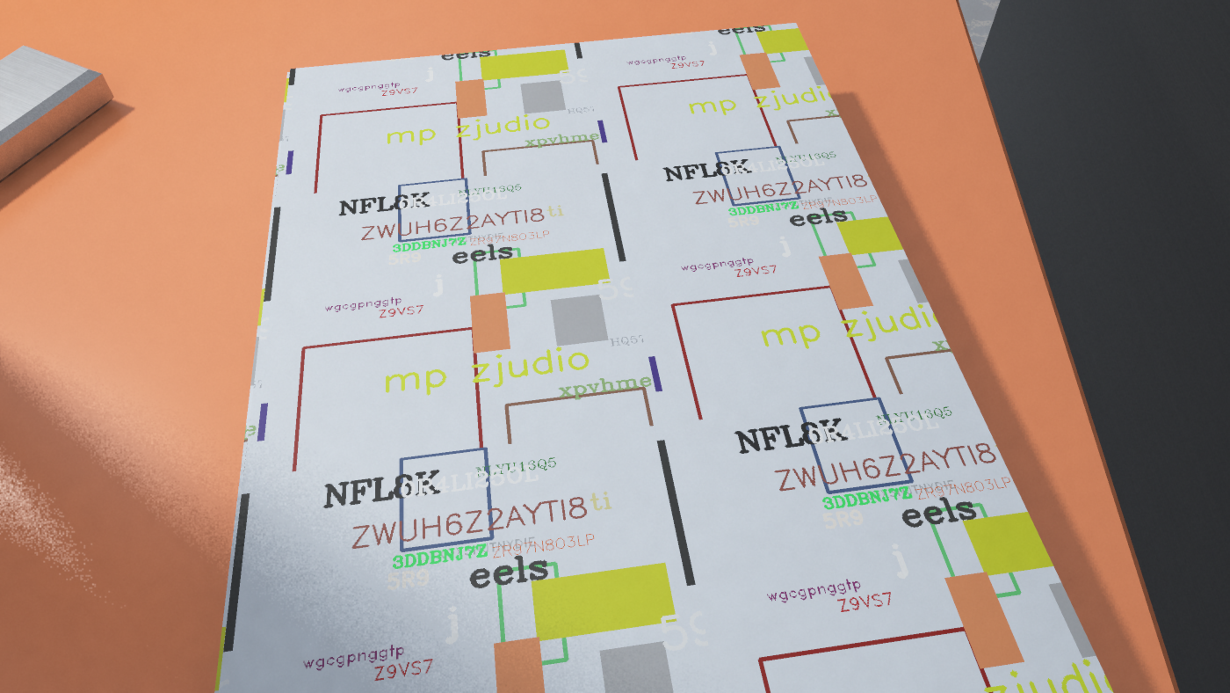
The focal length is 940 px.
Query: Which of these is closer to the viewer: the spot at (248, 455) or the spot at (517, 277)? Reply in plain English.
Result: Pretty sure it's the spot at (248, 455).
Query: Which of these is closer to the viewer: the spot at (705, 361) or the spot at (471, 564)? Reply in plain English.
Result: Pretty sure it's the spot at (471, 564).
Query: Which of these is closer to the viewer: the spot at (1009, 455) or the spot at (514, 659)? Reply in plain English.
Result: Pretty sure it's the spot at (514, 659).
